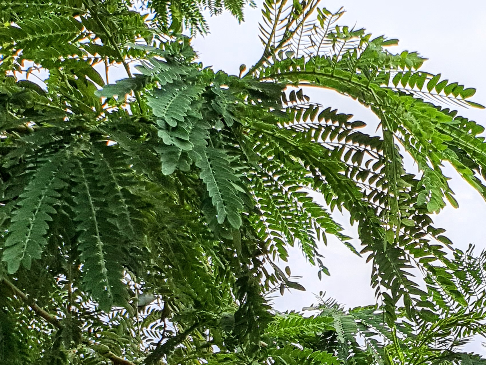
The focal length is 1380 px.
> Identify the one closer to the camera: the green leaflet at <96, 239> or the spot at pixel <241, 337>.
green leaflet at <96, 239>
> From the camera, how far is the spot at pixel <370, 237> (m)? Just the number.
1.26
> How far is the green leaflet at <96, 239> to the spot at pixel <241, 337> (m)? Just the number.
0.23
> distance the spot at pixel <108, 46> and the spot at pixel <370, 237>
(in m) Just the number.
0.31
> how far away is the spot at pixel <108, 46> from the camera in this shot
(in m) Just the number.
1.30
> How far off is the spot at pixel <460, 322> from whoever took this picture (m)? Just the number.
1.35
